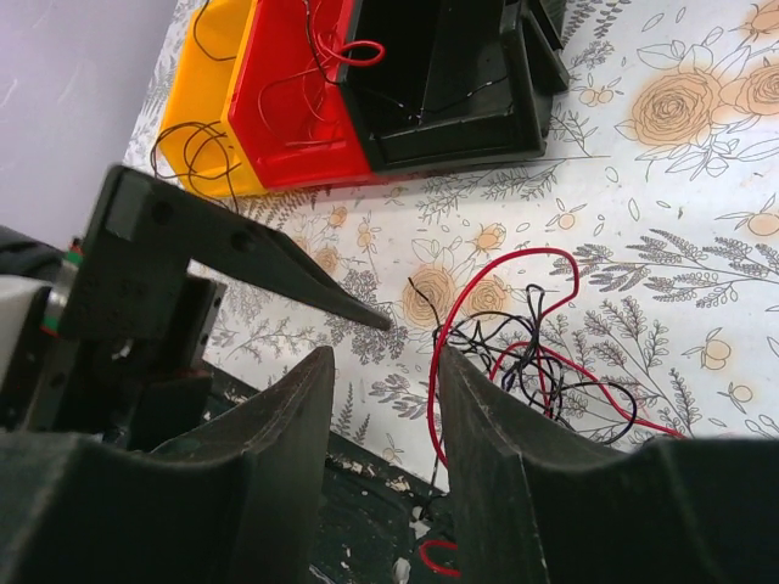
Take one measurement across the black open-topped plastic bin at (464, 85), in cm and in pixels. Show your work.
True span ≈ 13.4 cm
Opposite edges: (341, 86), (566, 86)
Span in pixels = 566 − 341 = 225 px
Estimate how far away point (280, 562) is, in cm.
7.8
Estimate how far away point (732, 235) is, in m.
0.22
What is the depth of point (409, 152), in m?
0.30
